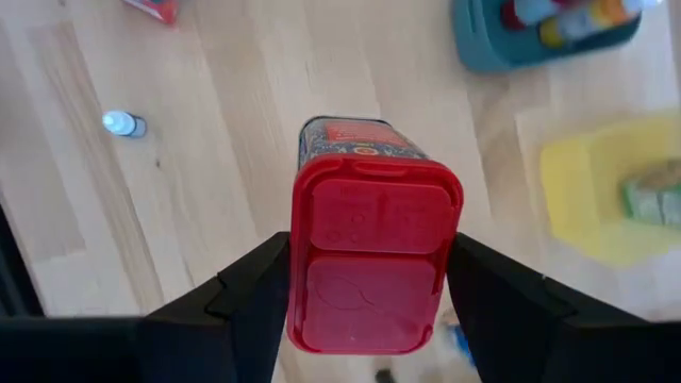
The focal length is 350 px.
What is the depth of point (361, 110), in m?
0.328
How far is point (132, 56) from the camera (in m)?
0.288
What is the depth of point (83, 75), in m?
0.282
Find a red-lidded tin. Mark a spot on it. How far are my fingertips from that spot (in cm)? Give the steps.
Where the fingertips would meet: at (372, 249), depth ≈ 10.9 cm
Red-lidded tin: at (379, 197), depth ≈ 9.2 cm
Forward = object depth − fingertip depth = 9.2 − 10.9 = -1.7 cm
Right of the fingertips ≈ 0.0 cm
Down from the fingertips ≈ -1.7 cm
Distance = √(forward² + right² + down²) = √((-1.7)² + 0.0² + (-1.7)²) = 2.4 cm
